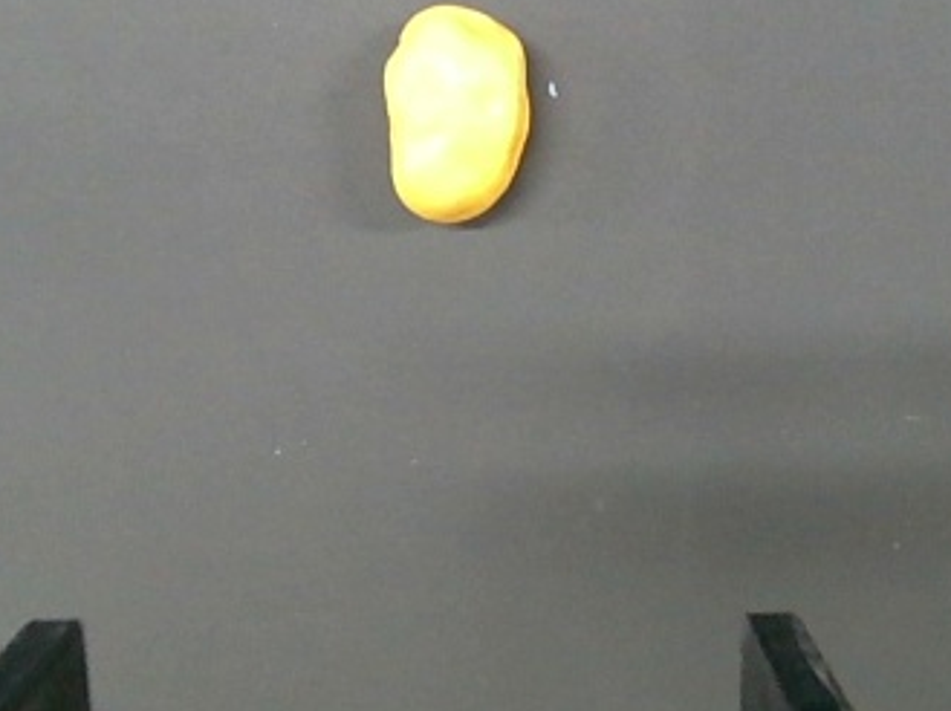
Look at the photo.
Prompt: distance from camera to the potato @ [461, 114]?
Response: 47.0cm

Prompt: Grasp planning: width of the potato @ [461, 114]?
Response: 6.1cm

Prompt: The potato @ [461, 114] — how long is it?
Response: 9.3cm

